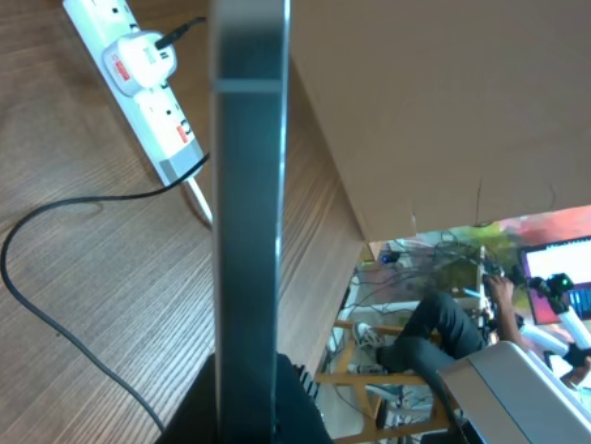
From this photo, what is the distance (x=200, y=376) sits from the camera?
7.7cm

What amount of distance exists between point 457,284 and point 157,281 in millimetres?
2141

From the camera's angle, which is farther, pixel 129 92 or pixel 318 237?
pixel 318 237

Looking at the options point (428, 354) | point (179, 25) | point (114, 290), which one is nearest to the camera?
point (114, 290)

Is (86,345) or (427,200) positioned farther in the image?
(427,200)

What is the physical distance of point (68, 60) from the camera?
0.368m

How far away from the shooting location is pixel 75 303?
33.6 cm

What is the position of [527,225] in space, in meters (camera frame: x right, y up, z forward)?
(1.203, -0.017, 2.341)

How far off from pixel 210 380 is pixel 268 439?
0.053ft

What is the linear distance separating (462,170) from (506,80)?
163mm

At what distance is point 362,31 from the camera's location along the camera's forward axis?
70.2cm

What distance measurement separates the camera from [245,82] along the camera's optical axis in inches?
1.99

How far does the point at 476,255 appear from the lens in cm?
236.3

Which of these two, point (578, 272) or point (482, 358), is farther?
point (578, 272)

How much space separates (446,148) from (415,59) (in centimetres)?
16.4

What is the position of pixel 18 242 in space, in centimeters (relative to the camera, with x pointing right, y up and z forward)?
(-21.4, -1.5, 30.4)

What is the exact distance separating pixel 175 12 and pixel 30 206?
320 millimetres

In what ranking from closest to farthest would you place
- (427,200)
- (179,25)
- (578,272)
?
1. (179,25)
2. (427,200)
3. (578,272)

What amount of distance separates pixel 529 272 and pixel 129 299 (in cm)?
239.0

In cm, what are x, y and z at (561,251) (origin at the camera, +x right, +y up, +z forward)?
(132.3, -14.7, 225.7)

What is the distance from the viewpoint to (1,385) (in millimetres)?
278

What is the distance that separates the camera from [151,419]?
383 mm

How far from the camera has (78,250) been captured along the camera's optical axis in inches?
13.67
